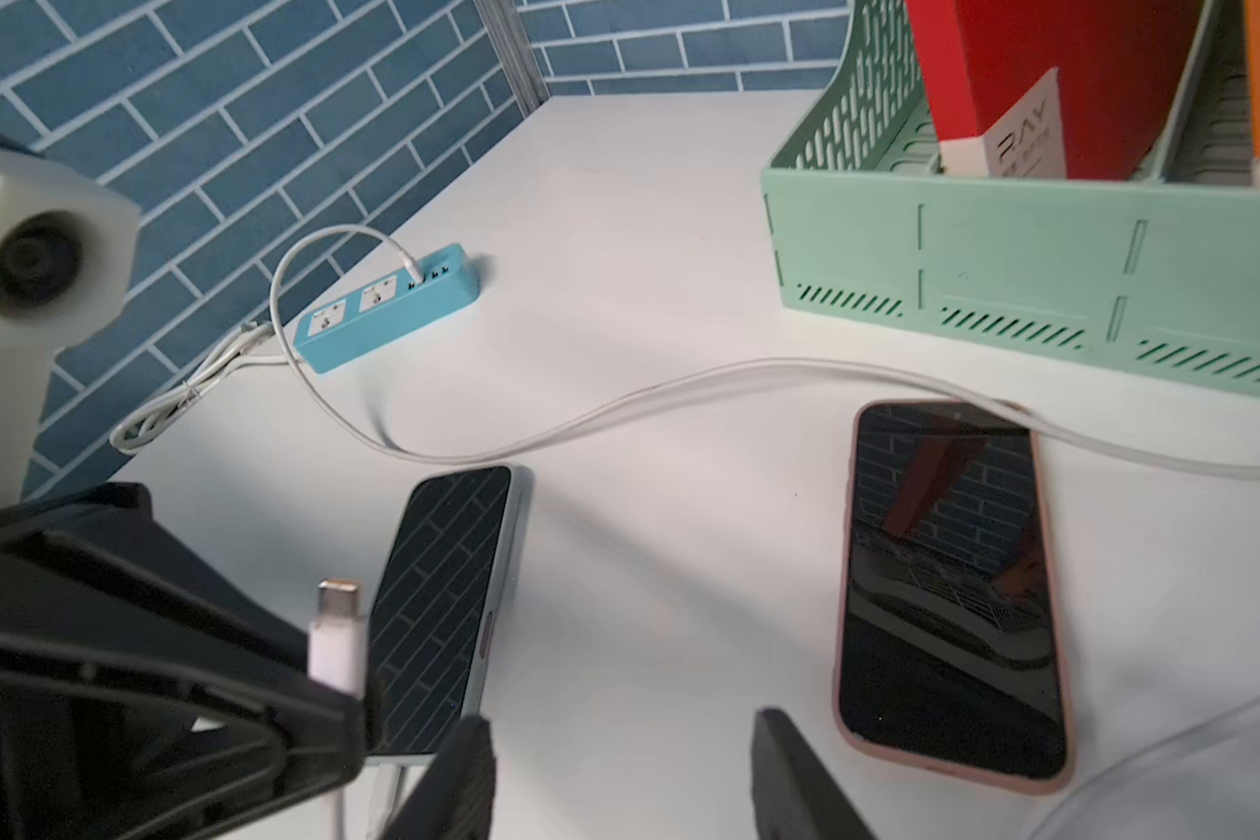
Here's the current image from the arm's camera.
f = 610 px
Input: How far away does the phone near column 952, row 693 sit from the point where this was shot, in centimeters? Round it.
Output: 22 cm, roughly.
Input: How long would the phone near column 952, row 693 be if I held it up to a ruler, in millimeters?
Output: close to 149 mm
